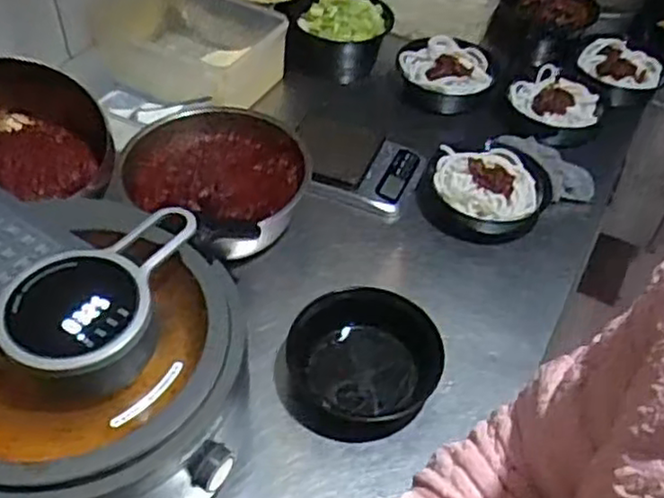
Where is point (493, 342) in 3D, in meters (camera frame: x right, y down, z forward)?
(0.202, 0.116, 0.883)

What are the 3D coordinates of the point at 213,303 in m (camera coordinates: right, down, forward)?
(-0.112, 0.051, 0.678)

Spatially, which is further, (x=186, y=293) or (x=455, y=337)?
(x=455, y=337)

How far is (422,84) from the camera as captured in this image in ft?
3.904

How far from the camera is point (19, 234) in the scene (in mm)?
649

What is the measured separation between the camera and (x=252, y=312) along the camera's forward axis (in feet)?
2.996

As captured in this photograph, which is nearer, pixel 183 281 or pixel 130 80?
pixel 183 281

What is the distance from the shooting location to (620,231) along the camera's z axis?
1.606 m

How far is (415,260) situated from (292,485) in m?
0.356

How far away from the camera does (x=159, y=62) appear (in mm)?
1127

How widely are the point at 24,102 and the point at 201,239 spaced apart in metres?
0.383

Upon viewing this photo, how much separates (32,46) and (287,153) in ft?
1.468

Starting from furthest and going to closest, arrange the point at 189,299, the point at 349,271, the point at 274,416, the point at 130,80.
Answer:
the point at 130,80
the point at 349,271
the point at 274,416
the point at 189,299

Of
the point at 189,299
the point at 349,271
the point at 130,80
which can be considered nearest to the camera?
the point at 189,299

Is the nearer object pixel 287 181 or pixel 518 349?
pixel 518 349

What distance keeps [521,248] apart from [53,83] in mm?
659

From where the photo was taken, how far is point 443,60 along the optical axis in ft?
4.011

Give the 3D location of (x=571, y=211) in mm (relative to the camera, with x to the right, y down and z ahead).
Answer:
(353, -55, 1041)

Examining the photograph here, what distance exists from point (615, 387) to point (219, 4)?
1110 mm

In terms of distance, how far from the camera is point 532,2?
1304 mm

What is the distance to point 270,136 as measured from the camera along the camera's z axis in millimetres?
1050

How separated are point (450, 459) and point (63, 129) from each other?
2.500ft

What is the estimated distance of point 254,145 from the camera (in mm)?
1048
